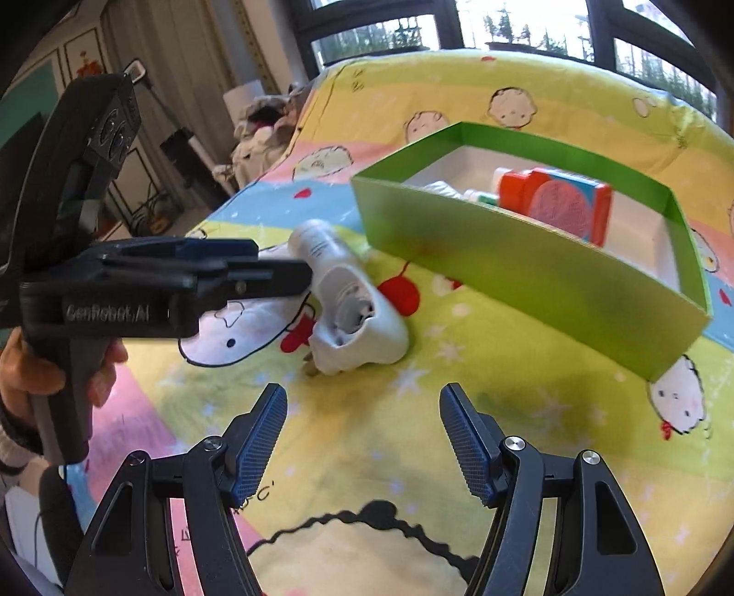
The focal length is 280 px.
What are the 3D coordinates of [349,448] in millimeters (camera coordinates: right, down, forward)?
(-8, 74, 145)

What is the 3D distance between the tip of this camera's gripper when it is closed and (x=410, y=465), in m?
0.048

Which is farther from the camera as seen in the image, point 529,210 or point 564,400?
point 529,210

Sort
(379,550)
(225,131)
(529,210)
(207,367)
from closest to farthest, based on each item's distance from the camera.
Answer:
(379,550)
(529,210)
(207,367)
(225,131)

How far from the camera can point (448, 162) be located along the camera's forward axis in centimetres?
29.2

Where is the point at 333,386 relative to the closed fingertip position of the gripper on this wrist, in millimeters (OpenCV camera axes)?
(-21, 10, 46)

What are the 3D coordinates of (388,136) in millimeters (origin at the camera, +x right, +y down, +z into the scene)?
(40, -289, 395)

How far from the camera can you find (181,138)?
859 millimetres

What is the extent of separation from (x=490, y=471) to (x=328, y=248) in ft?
0.548

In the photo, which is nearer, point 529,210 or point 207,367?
point 529,210

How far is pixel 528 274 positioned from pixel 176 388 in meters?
0.281

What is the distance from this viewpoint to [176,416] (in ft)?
0.590

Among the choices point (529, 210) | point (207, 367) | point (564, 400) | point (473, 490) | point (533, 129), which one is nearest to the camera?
point (473, 490)

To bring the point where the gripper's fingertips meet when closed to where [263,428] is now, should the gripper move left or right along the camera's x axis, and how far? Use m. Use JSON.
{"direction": "left", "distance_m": 0.036}

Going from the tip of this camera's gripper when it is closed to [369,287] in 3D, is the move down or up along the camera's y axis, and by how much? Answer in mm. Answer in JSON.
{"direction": "up", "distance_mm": 52}

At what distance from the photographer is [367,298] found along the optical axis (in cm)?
16.4

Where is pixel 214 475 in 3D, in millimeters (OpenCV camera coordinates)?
(-41, 44, 60)

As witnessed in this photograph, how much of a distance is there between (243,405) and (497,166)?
1.156ft

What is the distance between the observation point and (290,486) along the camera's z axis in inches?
5.30

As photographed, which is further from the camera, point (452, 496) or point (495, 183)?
point (495, 183)

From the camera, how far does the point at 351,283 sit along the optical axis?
0.559 feet

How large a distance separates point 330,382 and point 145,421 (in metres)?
0.175

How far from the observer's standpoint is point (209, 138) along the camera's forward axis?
45.35 inches

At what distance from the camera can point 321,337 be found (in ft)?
0.542

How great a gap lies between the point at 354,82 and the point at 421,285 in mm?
452

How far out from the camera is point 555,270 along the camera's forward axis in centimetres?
13.5

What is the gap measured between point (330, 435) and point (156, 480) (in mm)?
108
